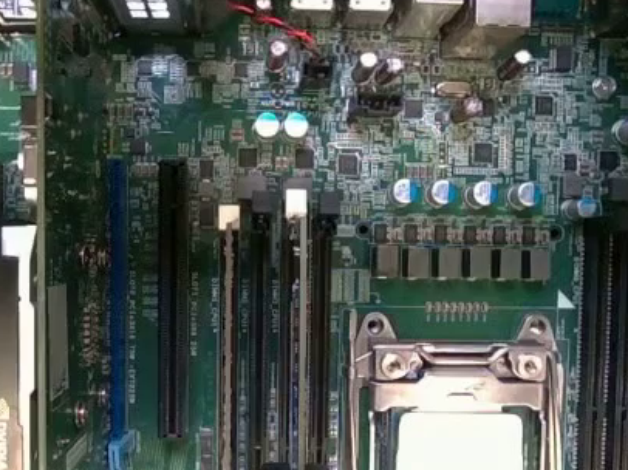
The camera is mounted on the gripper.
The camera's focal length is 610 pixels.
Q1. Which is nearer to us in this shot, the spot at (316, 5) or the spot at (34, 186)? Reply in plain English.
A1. The spot at (34, 186) is closer to the camera.

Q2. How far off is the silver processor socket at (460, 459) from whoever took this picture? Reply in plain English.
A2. About 0.202 metres from the camera.

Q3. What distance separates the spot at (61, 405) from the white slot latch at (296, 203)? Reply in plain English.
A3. Roughly 0.090 metres in a straight line.

